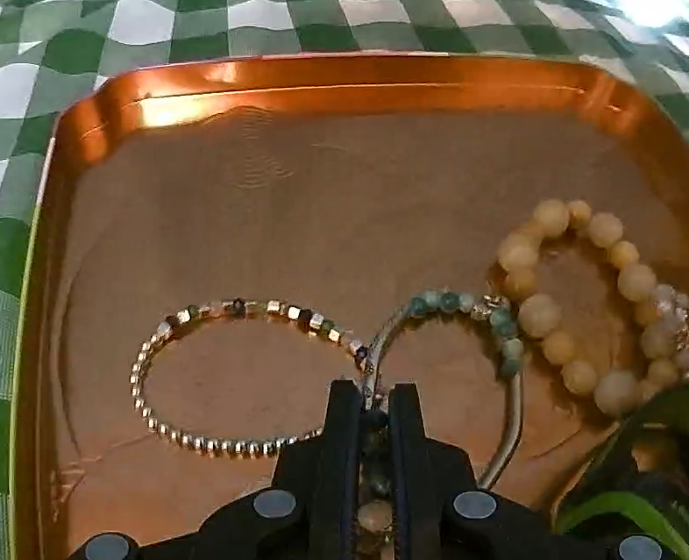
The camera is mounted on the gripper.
is the tray at pixel [351, 74] behind the spot at pixel [237, 248] depth-wise

Yes

Please estimate how far the tray at pixel [351, 74] lies from the spot at pixel [38, 332].

Close to 14.9 cm.

Distance, the spot at pixel [273, 533] to the spot at pixel [35, 227]?

About 11.0 cm.

